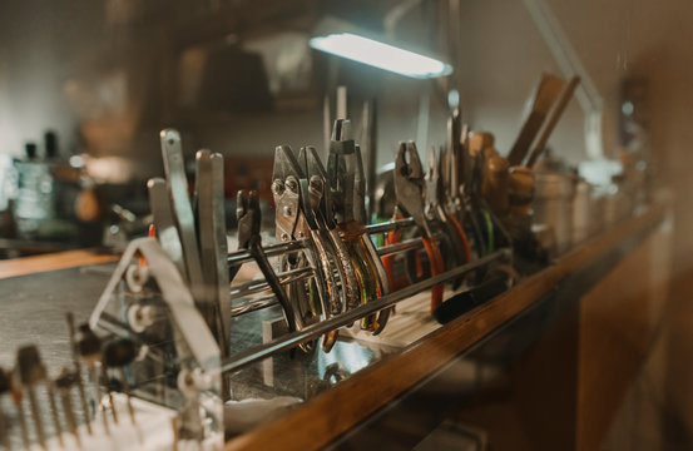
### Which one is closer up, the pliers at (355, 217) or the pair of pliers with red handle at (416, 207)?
The pliers

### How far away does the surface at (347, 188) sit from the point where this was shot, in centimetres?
51.0 centimetres

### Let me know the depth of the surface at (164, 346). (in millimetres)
373 millimetres

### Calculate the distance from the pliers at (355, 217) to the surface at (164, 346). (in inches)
7.4 inches

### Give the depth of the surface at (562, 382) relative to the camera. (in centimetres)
85.3 centimetres

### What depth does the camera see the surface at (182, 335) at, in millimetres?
366 millimetres

